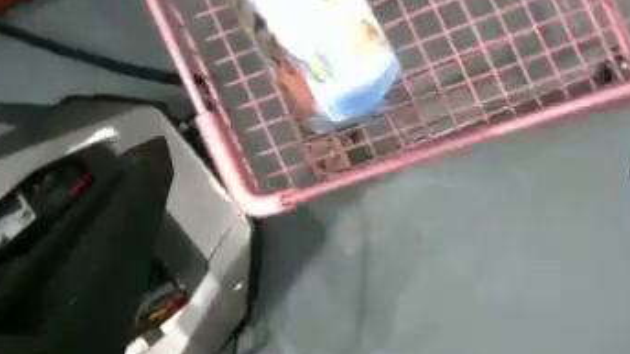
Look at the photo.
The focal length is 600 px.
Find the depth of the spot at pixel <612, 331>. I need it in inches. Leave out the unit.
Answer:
41.3
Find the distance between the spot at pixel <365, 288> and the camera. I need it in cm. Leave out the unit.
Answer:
110.1
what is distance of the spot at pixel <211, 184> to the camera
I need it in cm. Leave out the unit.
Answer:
91.5
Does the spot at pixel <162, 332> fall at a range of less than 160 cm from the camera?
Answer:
yes
